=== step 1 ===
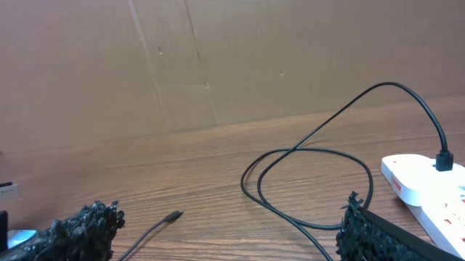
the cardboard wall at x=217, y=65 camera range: 23 inches.
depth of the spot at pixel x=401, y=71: 21 inches.
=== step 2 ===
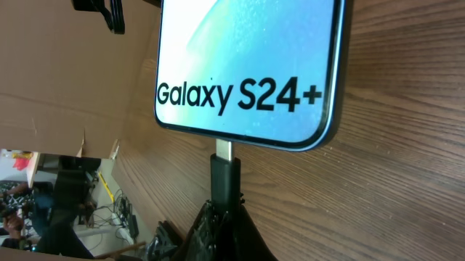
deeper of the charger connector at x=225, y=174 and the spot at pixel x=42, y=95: The spot at pixel x=42, y=95.
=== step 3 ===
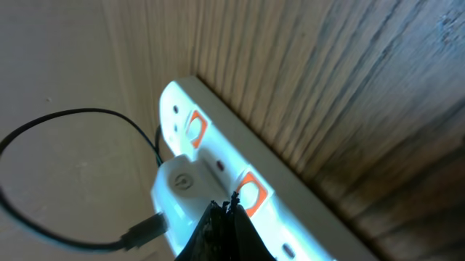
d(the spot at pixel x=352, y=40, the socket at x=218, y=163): 3 inches.
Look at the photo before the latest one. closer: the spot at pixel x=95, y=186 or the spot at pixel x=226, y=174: The spot at pixel x=226, y=174.
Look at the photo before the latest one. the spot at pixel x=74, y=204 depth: 127 inches.
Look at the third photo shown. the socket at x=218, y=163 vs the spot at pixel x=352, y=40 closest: The spot at pixel x=352, y=40.
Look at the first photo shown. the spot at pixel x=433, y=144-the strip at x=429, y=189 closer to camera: The strip at x=429, y=189.
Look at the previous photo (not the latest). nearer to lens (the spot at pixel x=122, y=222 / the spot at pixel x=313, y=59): The spot at pixel x=313, y=59.
